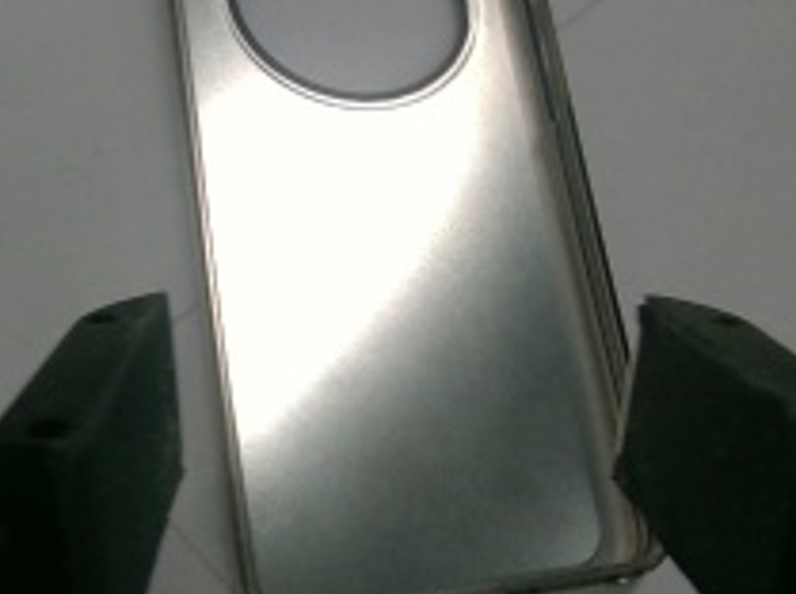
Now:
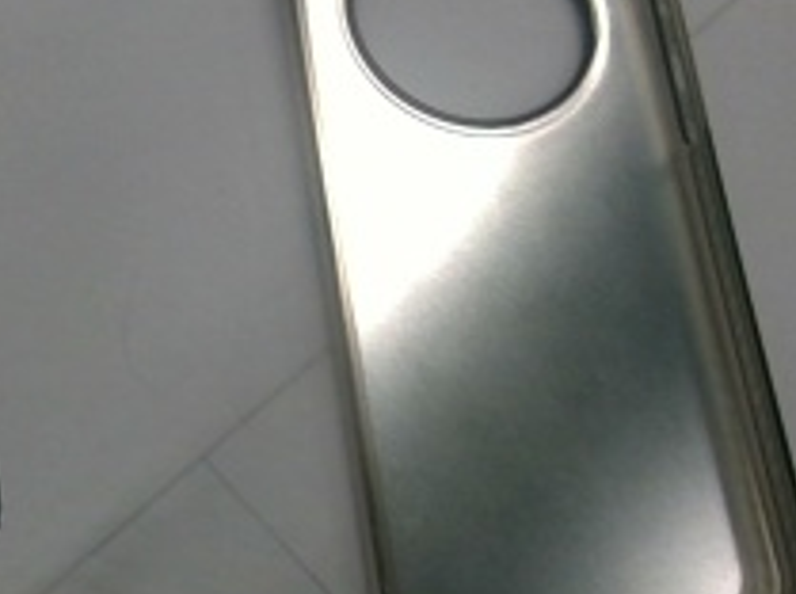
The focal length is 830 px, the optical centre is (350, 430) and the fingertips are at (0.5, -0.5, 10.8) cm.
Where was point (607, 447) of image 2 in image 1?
[470, 404]
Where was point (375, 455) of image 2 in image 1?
[232, 411]
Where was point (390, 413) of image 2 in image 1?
[249, 368]
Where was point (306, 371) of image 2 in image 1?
[176, 325]
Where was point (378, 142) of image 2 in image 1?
[258, 115]
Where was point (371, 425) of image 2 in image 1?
[229, 381]
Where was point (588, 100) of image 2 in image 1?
[461, 78]
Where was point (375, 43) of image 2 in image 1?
[256, 23]
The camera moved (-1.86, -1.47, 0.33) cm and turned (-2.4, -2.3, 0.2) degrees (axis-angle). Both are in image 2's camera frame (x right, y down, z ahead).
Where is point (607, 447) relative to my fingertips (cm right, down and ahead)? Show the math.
In image 1: (470, 404)
Lens distortion: small
With the camera's turn undone = (470, 404) rotated by (2.4, 2.3, -0.2) degrees = (504, 368)
Shift in x = 504 − 607 = -103 px
Pixels from centre = 504 − 350 = 154 px
Depth = (focal length × move right − pixels from centre × move ahead) / shift = (830 × (-1.86) − 154 × 0.33) / (-103) = (-1543.8 − 50.82) / (-103) = -1594.62 / (-103) = 15.5 cm
Right of the camera = (x − centre x) × depth / focal length = (607 − 350) × 15.5 / 830 = 4.8 cm
Down from the camera = (y − centre y) × depth / focal length = (447 − 430) × 15.5 / 830 = 0.3 cm
Offset = (right, down, depth) − fingertips = (4.8, 0.3, 15.5) − (0.5, -0.5, 10.8) = (4.3, 0.8, 4.7) cm
Between the fingers? no
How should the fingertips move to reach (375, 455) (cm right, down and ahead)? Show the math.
In image 1: (232, 411)
Lens distortion: small
With the camera's turn undone = (232, 411) rotated by (2.4, 2.3, -0.2) degrees = (266, 377)
Shift in x = 266 − 375 = -109 px
Pixels from centre = 266 − 350 = -84 px
Depth = (focal length × move right − pixels from centre × move ahead) / shift = (830 × (-1.86) − (-84) × 0.33) / (-109) = (-1543.8 − (-27.72)) / (-109) = -1516.08 / (-109) = 13.9 cm
Right of the camera = (x − centre x) × depth / focal length = (375 − 350) × 13.9 / 830 = 0.4 cm
Down from the camera = (y − centre y) × depth / focal length = (455 − 430) × 13.9 / 830 = 0.4 cm
Offset = (right, down, depth) − fingertips = (0.4, 0.4, 13.9) − (0.5, -0.5, 10.8) = (-0.1, 0.9, 3.1) cm
Between the fingers? no
